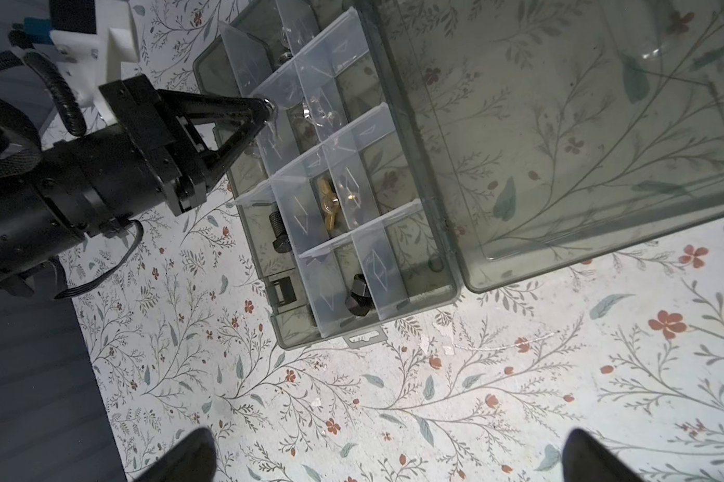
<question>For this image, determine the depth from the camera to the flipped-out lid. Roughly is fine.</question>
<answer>About 25 centimeters</answer>
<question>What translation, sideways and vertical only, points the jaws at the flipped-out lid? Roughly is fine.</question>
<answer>Right by 14 centimeters, then up by 9 centimeters</answer>
